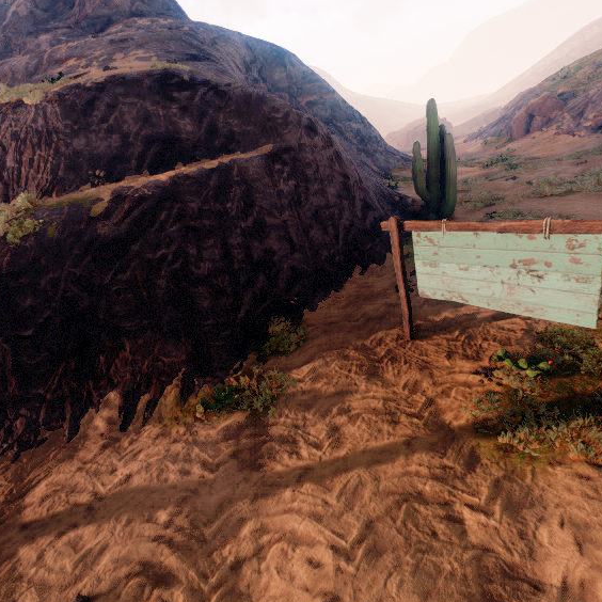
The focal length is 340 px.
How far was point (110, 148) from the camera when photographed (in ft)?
31.1

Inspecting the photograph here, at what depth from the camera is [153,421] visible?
5.50 metres

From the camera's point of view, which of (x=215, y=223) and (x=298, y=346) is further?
(x=215, y=223)

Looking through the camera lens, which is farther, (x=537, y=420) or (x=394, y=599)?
(x=537, y=420)

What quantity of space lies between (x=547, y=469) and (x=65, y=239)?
8.42m

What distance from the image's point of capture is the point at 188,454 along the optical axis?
4622 millimetres

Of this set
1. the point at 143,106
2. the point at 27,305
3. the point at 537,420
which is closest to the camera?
the point at 537,420

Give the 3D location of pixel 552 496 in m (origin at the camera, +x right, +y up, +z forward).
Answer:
(2.44, -1.90, 3.29)

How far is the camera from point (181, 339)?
626 cm

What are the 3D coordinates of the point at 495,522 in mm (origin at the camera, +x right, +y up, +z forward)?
(1827, -2078, 3177)

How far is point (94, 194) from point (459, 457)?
8501 mm

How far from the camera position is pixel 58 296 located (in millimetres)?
6333

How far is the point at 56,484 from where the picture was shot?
15.4ft

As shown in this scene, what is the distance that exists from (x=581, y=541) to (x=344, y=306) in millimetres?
5556

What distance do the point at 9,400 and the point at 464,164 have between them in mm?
29803

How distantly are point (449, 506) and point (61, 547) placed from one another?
13.8ft

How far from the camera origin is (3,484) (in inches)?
191

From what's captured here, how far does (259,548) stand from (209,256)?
17.7ft

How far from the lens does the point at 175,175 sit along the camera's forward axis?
27.0 ft

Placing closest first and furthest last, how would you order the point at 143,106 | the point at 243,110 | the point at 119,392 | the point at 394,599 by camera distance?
the point at 394,599 < the point at 119,392 < the point at 143,106 < the point at 243,110

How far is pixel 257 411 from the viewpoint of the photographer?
17.5 feet

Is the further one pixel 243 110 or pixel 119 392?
pixel 243 110

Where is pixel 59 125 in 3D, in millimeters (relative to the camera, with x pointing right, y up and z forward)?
(-6631, 4812, 9429)
